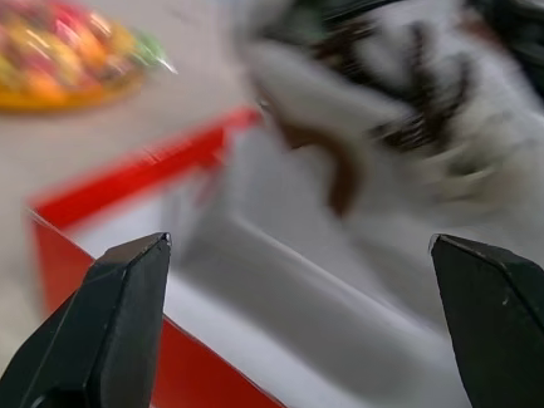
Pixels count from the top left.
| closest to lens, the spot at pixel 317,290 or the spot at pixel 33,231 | the spot at pixel 33,231 |
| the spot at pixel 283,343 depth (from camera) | 240 mm |
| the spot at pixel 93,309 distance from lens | 68 mm |
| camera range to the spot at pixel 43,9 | 403 mm |
